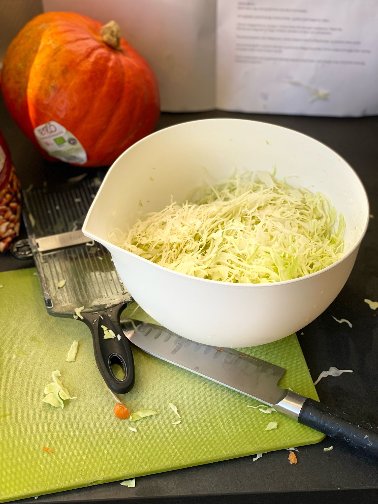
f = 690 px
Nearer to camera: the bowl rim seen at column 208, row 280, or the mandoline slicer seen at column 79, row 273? bowl rim
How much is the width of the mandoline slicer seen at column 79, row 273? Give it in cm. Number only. 7.7
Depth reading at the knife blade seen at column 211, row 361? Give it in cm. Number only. 62.8
